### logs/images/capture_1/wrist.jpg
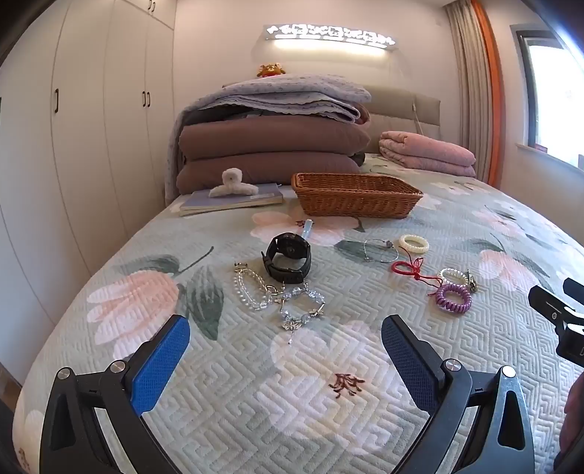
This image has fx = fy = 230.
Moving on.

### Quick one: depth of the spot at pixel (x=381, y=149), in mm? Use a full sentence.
The photo places the spot at pixel (x=381, y=149) at a depth of 1565mm.

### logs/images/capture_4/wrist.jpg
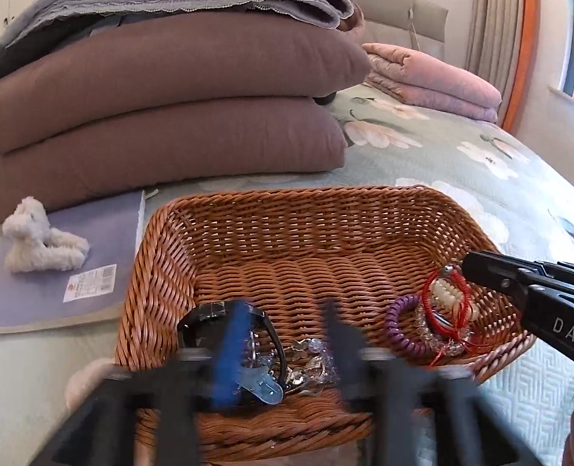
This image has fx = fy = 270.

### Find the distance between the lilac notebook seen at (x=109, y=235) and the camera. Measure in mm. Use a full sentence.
The photo places the lilac notebook seen at (x=109, y=235) at a depth of 242mm.

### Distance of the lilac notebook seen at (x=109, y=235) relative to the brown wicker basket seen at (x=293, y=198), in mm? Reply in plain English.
Straight-line distance, the brown wicker basket seen at (x=293, y=198) to the lilac notebook seen at (x=109, y=235): 200mm.

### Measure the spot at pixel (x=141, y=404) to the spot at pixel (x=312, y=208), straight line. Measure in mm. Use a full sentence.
Between the spot at pixel (x=141, y=404) and the spot at pixel (x=312, y=208), the distance is 197mm.

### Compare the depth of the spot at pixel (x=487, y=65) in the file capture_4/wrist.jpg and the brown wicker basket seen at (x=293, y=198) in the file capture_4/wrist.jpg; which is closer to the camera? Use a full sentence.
Between the spot at pixel (x=487, y=65) in the file capture_4/wrist.jpg and the brown wicker basket seen at (x=293, y=198) in the file capture_4/wrist.jpg, the lens is nearest to the brown wicker basket seen at (x=293, y=198) in the file capture_4/wrist.jpg.

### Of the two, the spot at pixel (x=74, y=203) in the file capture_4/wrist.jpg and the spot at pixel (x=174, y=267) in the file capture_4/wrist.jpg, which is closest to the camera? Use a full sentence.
Of the spot at pixel (x=174, y=267) in the file capture_4/wrist.jpg and the spot at pixel (x=74, y=203) in the file capture_4/wrist.jpg, the one nearer the lens is the spot at pixel (x=174, y=267) in the file capture_4/wrist.jpg.

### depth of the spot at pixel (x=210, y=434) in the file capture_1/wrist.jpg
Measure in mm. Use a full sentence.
The spot at pixel (x=210, y=434) in the file capture_1/wrist.jpg sits 112mm from the camera.

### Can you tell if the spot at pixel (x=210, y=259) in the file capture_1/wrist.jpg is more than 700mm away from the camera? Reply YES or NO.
NO

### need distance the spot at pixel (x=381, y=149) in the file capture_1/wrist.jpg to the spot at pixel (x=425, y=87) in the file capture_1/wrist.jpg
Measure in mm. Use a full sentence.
The distance of the spot at pixel (x=381, y=149) in the file capture_1/wrist.jpg from the spot at pixel (x=425, y=87) in the file capture_1/wrist.jpg is about 1013mm.

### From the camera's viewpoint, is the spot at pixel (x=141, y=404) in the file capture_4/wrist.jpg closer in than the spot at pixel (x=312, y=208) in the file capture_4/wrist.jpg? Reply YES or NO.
YES

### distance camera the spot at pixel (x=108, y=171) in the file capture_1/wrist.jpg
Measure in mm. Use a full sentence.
The estimated depth of the spot at pixel (x=108, y=171) in the file capture_1/wrist.jpg from the camera is 968mm.

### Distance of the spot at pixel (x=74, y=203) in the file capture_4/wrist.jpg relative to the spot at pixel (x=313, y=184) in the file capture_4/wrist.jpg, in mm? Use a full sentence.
The distance separating the spot at pixel (x=313, y=184) in the file capture_4/wrist.jpg and the spot at pixel (x=74, y=203) in the file capture_4/wrist.jpg is roughly 336mm.

